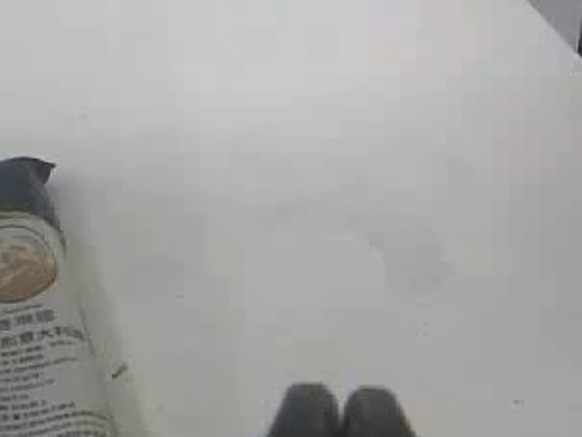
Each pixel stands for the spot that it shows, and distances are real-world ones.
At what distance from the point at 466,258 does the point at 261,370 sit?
10.2 cm

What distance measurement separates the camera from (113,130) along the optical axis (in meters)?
0.49

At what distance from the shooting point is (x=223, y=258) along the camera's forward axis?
1.321 feet

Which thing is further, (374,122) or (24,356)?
(374,122)

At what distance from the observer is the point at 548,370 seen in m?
0.34

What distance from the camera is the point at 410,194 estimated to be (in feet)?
1.41

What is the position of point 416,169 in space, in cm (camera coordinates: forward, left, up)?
(44.6, -5.9, 2.3)

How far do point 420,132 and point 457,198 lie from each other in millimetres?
58

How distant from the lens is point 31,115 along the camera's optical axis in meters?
0.51

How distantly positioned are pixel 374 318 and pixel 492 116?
161 millimetres

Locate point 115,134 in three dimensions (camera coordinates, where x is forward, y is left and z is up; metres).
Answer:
(0.486, 0.089, 0.043)

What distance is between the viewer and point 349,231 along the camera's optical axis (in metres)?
0.41

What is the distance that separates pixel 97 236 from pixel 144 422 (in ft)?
0.36

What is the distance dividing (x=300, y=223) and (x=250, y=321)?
65 millimetres

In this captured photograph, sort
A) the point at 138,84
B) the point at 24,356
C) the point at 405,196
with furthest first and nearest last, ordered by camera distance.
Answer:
the point at 138,84
the point at 405,196
the point at 24,356

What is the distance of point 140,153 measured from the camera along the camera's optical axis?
470 mm

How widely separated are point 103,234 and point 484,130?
0.630 ft

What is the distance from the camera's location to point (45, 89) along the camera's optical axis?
527 mm

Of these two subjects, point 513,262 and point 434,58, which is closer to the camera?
point 513,262

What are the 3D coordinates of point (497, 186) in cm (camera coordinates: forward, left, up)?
(43.1, -9.5, 1.5)

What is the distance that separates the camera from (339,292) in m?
0.38

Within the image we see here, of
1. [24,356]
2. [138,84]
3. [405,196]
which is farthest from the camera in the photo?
[138,84]

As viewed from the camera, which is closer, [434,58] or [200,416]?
[200,416]
